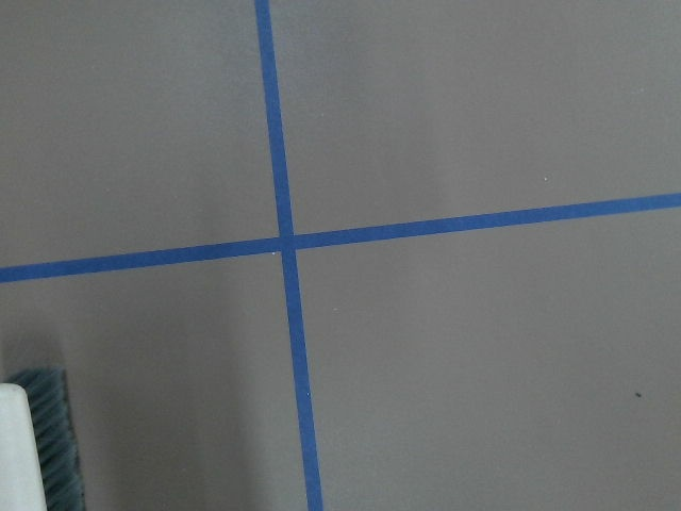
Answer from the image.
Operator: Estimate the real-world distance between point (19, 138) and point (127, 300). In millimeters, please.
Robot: Estimated: 131 mm.
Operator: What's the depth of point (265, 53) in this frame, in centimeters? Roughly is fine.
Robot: Its depth is about 34 cm.
